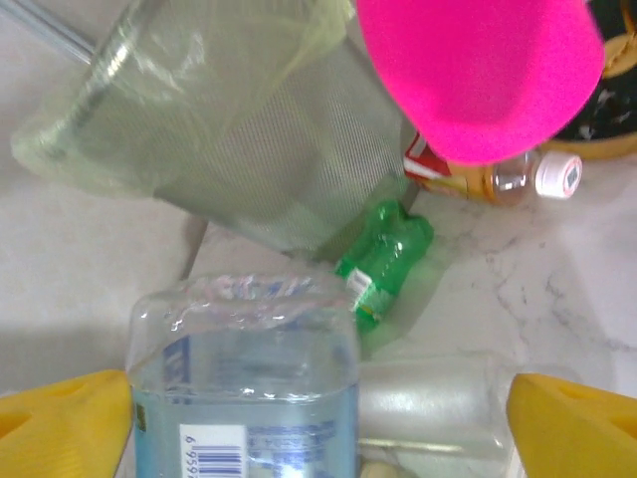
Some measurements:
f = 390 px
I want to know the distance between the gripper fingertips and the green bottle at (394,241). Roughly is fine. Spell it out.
Twenty-five centimetres
